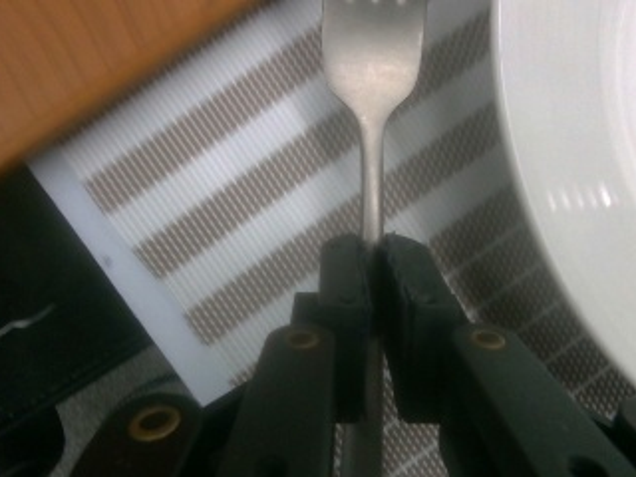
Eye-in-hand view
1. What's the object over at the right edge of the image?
It's a plate.
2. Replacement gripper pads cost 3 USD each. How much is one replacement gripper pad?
3 USD
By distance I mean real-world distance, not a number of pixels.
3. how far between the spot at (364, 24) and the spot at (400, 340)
Approx. 66mm.
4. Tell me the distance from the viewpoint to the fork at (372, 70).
Approx. 92mm.
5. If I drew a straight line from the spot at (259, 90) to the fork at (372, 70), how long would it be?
Approx. 40mm.
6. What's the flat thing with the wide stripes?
A woven placemat.
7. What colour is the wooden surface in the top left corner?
It's orange-brown.
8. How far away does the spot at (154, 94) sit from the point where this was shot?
Approx. 120mm.
